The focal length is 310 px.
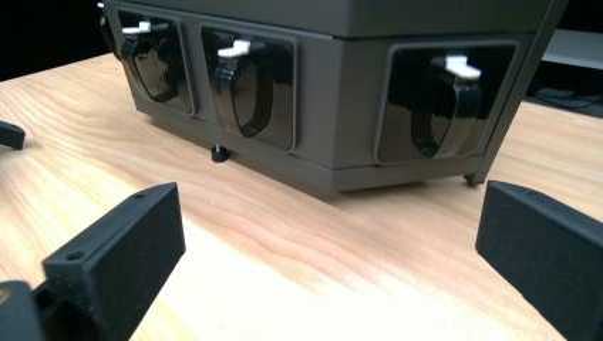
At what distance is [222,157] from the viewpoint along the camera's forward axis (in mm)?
263

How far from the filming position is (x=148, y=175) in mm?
250

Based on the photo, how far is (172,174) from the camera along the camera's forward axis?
251mm

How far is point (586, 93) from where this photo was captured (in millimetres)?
1794

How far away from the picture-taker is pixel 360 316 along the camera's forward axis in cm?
16.5

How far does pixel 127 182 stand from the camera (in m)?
0.243

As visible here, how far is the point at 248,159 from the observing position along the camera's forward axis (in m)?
0.266

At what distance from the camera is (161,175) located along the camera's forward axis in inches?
9.84

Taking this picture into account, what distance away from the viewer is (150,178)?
24.8cm
